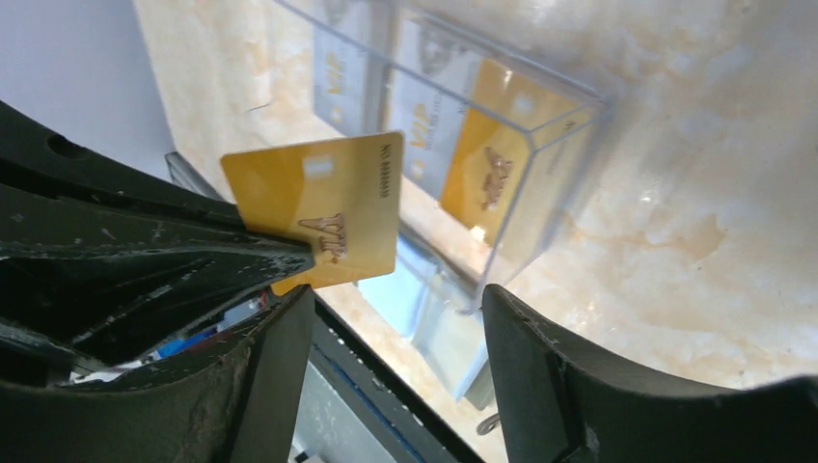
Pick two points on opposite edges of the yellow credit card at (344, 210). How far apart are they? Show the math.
Real size ≈ 5.3 cm
Opposite edges: (246, 225), (398, 203)
Size in pixels = √((398 - 246)² + (225 - 203)²) = 154 px
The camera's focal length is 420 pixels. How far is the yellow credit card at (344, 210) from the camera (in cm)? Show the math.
Depth = focal length × real size / size in pixels = 420 × 5.3 / 154 = 14.5 cm
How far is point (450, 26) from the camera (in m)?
0.207
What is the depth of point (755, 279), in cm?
15.5
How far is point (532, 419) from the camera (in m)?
0.093
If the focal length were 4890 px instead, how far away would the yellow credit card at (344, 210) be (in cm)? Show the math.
Depth = focal length × real size / size in pixels = 4890 × 5.3 / 154 = 168.3 cm
